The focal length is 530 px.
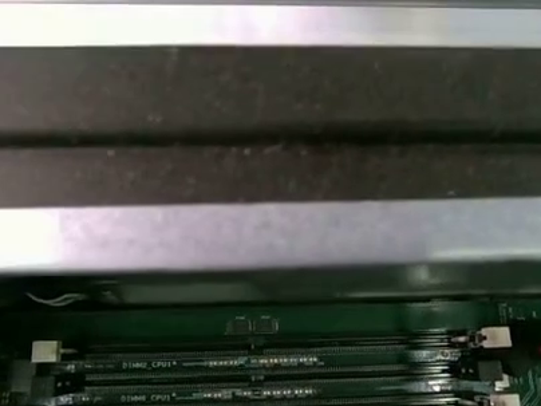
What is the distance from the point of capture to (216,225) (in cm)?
4.2

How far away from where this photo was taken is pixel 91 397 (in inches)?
6.80

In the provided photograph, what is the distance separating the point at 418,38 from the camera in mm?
245

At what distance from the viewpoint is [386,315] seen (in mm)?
185

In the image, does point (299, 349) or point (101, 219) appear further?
point (299, 349)

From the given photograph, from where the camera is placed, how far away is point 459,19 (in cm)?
24.8

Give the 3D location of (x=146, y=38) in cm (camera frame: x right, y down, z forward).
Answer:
(-5.6, -7.4, 23.7)

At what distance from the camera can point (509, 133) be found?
0.04 metres

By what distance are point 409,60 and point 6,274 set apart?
0.119 ft

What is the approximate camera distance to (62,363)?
169 mm

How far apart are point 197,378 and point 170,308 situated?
2.5cm

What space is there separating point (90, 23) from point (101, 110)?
0.724ft

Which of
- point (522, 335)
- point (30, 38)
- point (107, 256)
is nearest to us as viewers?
point (107, 256)

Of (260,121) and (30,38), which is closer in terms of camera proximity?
(260,121)

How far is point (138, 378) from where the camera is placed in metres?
0.18

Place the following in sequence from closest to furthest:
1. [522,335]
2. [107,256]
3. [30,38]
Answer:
[107,256] → [522,335] → [30,38]

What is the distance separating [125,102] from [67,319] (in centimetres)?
15.8

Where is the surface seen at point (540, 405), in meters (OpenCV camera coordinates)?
(0.094, 0.070, 0.181)

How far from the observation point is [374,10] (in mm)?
248

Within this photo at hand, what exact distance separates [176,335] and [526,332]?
117 millimetres

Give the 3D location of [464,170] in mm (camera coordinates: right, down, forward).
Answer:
(16, -3, 44)

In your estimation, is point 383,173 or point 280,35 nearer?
point 383,173
